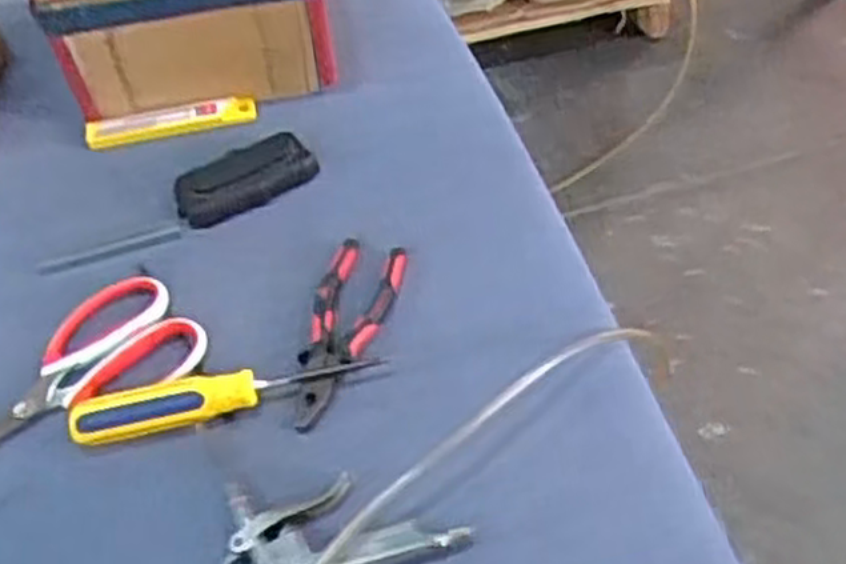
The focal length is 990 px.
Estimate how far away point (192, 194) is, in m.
0.74
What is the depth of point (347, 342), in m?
0.68
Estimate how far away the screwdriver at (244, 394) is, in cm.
64.3
